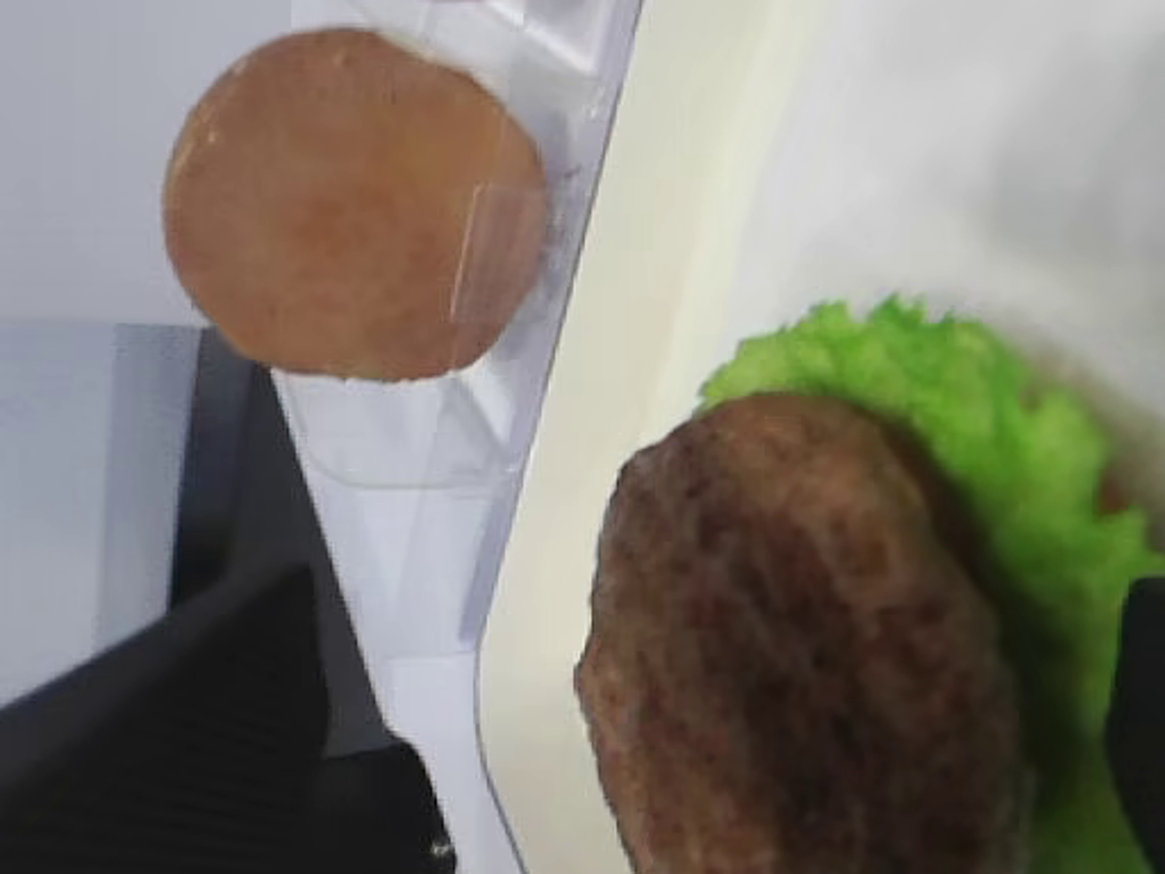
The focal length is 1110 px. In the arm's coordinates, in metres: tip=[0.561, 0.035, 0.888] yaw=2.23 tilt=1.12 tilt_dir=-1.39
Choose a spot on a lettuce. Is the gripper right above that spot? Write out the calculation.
Lettuce: pixel (1018, 449)
Where the gripper would land: (903, 611)
Offset right in the image ~ 0.003 m
Offset up in the image ~ 0.020 m
Image right, in the arm's axes = (cos(yaw), sin(yaw)) = (cos(2.23), sin(2.23)) = (-0.612, 0.790)
Image up, in the arm's axes = (-sin(yaw), cos(yaw)) = (-0.790, -0.612)
Move = offset right * image right + offset up * image up = 0.003 * (-0.612, 0.790) + 0.020 * (-0.790, -0.612) = (-0.018, -0.010) m
Goal = tip + move = (0.561, 0.035) + (-0.018, -0.010) = (0.543, 0.025) m
Distance to move = sqrt((-0.018)**2 + (-0.010)**2) = 0.021 m
Lined up (within 0.02 m)? 0.021 >= 0.02, so no
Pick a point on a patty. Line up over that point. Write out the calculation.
Patty: pixel (797, 693)
Where the gripper would land: (903, 611)
Offset right in the image ~ -0.016 m
Offset up in the image ~ -0.012 m
Image right, in the arm's axes = (cos(yaw), sin(yaw)) = (cos(2.23), sin(2.23)) = (-0.612, 0.790)
Image up, in the arm's axes = (-sin(yaw), cos(yaw)) = (-0.790, -0.612)
Move = offset right * image right + offset up * image up = -0.016 * (-0.612, 0.790) + (-0.012) * (-0.790, -0.612) = (0.019, -0.005) m
Goal = tip + move = (0.561, 0.035) + (0.019, -0.005) = (0.580, 0.030) m
Distance to move = sqrt(0.019**2 + (-0.005)**2) = 0.01965 m
Lined up already (within 0.02 m)? 0.01965 < 0.02, so yes
